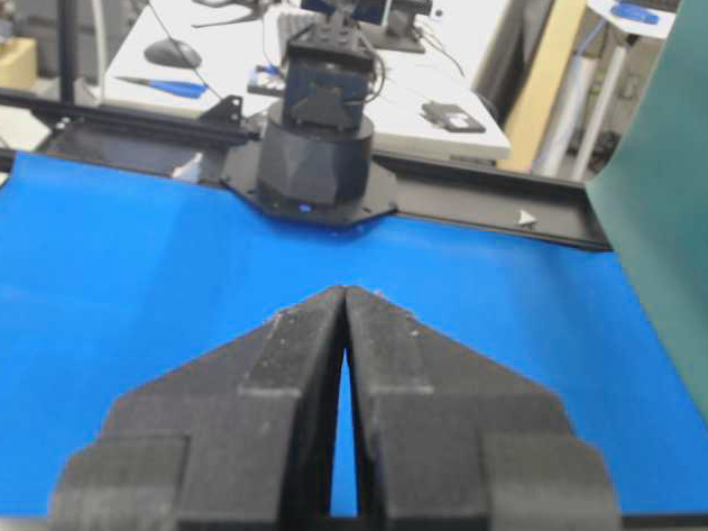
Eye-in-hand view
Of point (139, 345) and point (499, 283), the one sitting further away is point (499, 283).
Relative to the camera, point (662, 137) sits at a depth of eighty-two centimetres.
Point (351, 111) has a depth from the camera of seventy-seven centimetres.
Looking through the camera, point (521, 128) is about two hundred forty-four centimetres away.
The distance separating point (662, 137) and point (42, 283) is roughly sixty-six centimetres.
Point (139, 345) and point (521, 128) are two hundred seven centimetres apart.
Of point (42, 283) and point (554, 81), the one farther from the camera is point (554, 81).
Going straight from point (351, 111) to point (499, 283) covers twenty-four centimetres.
